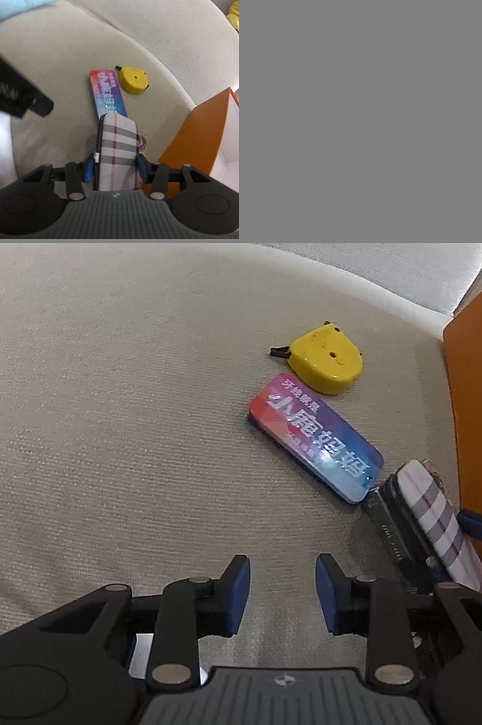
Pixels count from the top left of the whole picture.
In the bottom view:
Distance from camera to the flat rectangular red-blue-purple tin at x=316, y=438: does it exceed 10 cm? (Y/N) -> Y
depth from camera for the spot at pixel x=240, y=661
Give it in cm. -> 18.6
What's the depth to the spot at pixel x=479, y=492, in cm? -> 24.0
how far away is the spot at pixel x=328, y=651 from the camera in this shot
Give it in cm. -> 19.8
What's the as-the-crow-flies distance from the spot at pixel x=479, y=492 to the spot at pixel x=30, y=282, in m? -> 0.385
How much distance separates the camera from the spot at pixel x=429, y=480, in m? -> 0.200
